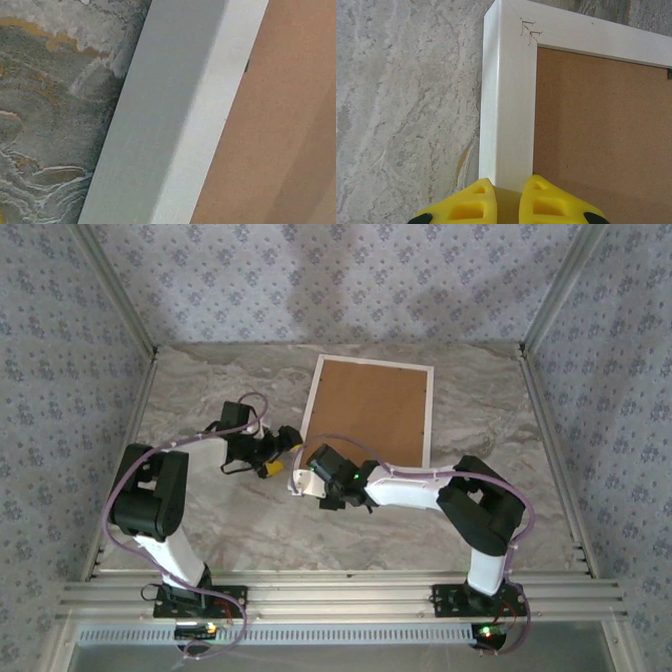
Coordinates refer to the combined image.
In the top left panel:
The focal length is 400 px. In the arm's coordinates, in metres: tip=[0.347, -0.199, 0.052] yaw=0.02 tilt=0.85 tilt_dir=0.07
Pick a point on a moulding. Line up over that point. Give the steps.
Moulding: pixel (191, 65)
Going straight down, the gripper lands at: (150, 197)
Error right in the image ≈ 0.015 m
Error up in the image ≈ 0.033 m
Image right, in the arm's axes = (cos(yaw), sin(yaw)) = (cos(0.02), sin(0.02)) = (1.000, 0.020)
Image up, in the arm's axes = (-sin(yaw), cos(yaw)) = (-0.020, 1.000)
Move = error right * image right + error up * image up = 0.015 * (1.000, 0.020) + 0.033 * (-0.020, 1.000) = (0.014, 0.033) m
New position = tip + move = (0.347, -0.199) + (0.014, 0.033) = (0.361, -0.166) m
Distance to move = sqrt(0.014^2 + 0.033^2) = 0.036 m
Lined up before the move (within 0.02 m)? 0.036 >= 0.02, so no
